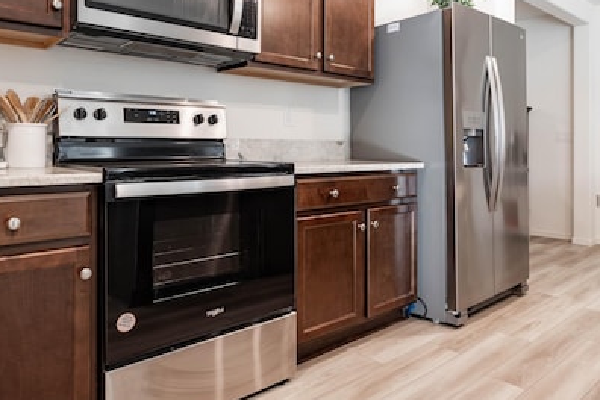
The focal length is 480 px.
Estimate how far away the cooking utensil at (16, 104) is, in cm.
178.9
